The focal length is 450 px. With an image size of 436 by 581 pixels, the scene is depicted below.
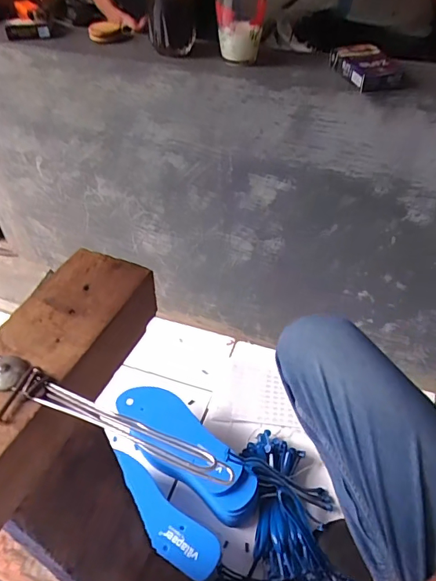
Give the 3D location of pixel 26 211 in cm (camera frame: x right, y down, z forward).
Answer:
(-38.6, -15.8, 91.5)

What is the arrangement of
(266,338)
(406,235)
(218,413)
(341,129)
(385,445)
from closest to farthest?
(385,445) → (341,129) → (406,235) → (218,413) → (266,338)

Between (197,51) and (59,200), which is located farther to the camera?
(59,200)

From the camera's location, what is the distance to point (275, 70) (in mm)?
586

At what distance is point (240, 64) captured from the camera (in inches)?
23.56

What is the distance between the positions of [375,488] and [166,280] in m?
0.565

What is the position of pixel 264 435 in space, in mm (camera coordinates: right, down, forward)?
(80, 248, 759)

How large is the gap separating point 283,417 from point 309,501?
0.153m

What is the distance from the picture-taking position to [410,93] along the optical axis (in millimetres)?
530

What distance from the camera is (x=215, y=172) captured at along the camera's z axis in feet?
2.285

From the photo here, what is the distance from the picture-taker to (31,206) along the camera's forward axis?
89.6 cm

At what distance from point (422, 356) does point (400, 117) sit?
421 mm

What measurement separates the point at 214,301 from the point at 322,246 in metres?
0.268

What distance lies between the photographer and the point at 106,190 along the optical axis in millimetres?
801

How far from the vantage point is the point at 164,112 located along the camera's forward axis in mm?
657

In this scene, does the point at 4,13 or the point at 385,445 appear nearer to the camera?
the point at 385,445

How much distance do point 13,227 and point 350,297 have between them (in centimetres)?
70.6

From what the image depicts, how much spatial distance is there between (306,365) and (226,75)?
384 mm

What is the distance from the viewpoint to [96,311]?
0.253m

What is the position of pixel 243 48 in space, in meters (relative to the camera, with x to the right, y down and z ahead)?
(0.032, -0.310, 0.598)

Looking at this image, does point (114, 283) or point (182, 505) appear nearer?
point (114, 283)

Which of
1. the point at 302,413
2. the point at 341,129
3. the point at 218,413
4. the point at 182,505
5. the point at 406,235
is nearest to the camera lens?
the point at 302,413

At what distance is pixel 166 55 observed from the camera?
62.4cm
